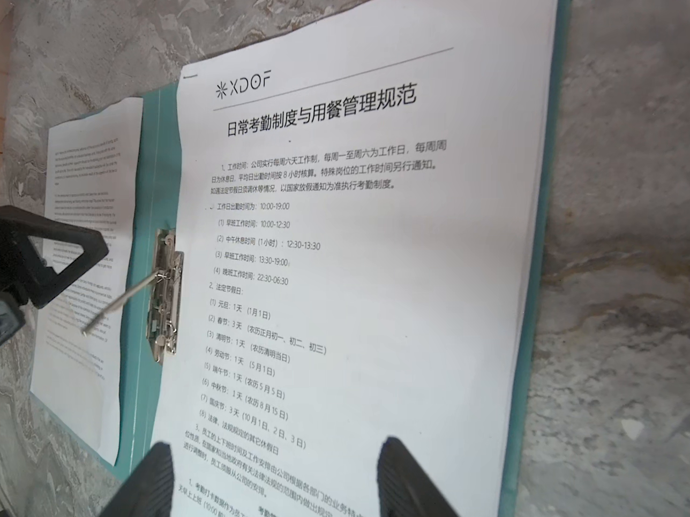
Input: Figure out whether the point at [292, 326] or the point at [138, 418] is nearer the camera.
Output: point at [292, 326]
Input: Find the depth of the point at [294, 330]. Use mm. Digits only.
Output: 194
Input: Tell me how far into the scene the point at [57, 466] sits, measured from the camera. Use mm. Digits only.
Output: 331
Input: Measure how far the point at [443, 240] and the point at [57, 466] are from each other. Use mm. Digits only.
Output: 442
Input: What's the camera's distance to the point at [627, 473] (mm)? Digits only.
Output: 137
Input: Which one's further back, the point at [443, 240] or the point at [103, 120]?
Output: point at [103, 120]
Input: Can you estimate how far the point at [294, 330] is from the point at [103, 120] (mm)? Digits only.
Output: 278
